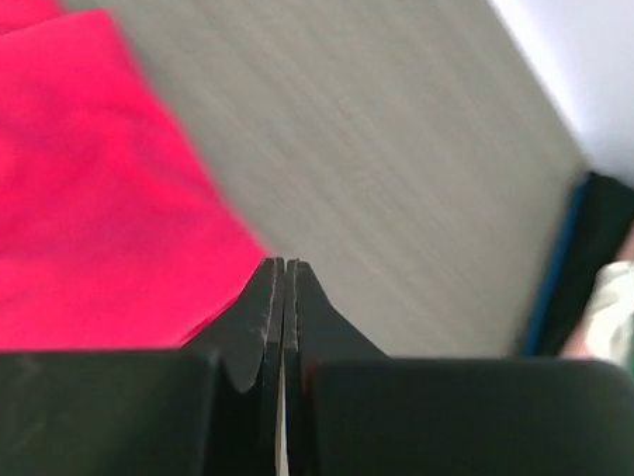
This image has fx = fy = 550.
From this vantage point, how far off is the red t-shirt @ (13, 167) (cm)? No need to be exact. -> 22
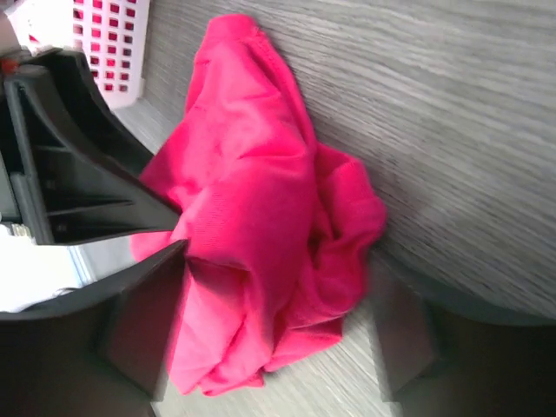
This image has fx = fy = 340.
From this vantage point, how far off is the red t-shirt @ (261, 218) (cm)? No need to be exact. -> 13
